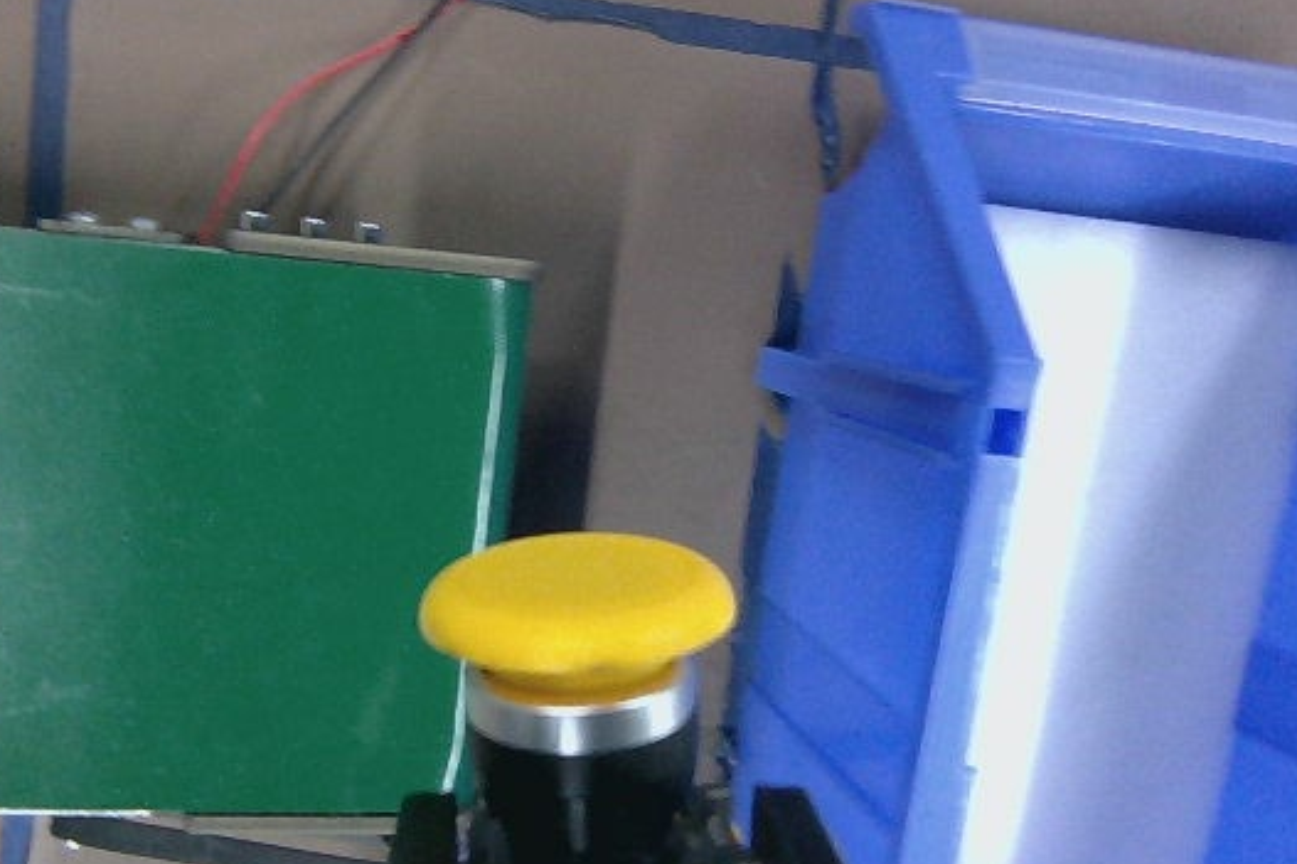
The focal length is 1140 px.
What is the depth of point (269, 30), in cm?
34.4
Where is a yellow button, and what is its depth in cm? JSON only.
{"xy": [567, 614], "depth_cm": 14.0}
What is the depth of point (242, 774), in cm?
31.1
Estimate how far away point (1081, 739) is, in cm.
40.0
